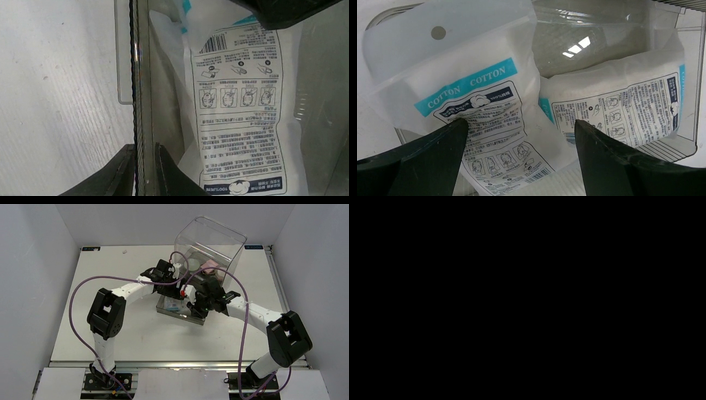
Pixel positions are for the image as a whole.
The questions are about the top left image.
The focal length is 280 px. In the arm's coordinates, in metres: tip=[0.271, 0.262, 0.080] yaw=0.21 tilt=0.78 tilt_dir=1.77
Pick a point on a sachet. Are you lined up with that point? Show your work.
Sachet: at (235, 109)
Going straight down, the gripper lands at: (146, 135)
Error right in the image ~ 0.053 m
Error up in the image ~ 0.021 m
Image right, in the arm's axes = (cos(yaw), sin(yaw)) = (cos(0.21), sin(0.21)) = (0.978, 0.208)
Image up, in the arm's axes = (-sin(yaw), cos(yaw)) = (-0.208, 0.978)
Move = error right * image right + error up * image up = 0.053 * (0.978, 0.208) + 0.021 * (-0.208, 0.978) = (0.047, 0.032) m
Goal = tip + move = (0.271, 0.262) + (0.047, 0.032) = (0.318, 0.294) m
Distance to move = sqrt(0.047**2 + 0.032**2) = 0.057 m
Lined up (within 0.02 m)? 0.057 >= 0.02, so no
